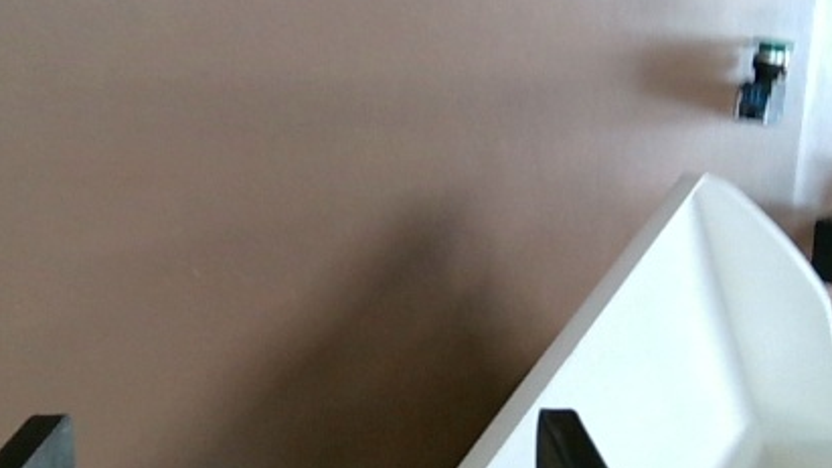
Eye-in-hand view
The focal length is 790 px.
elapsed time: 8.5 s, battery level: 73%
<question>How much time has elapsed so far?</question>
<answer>The elapsed time is 8.5 seconds.</answer>
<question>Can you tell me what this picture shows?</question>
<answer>A blurry close view of a plain brownish surface with a soft shadow, a white hollow object at the lower right, a small dark and shiny item near the upper right, and dark gripper tips at the bottom edge.</answer>
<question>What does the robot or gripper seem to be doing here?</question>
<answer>Unclear; perhaps approaching the white object.</answer>
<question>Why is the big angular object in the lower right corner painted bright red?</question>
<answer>It's white, not red.</answer>
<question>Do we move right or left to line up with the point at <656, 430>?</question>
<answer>right</answer>
